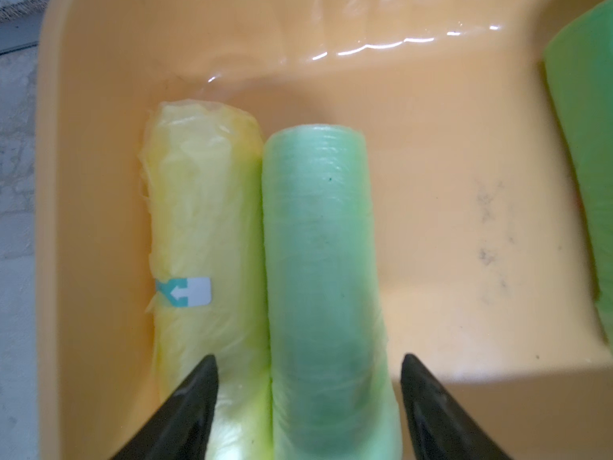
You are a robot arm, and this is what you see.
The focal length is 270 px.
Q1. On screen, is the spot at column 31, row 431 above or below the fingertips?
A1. The spot at column 31, row 431 appears below the fingertips in the picture.

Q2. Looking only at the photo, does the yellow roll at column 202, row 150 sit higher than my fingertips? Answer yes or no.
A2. Yes.

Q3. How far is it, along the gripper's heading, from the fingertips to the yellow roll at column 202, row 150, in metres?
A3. Estimated 0.039 metres.

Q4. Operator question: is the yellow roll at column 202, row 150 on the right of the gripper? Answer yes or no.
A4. no

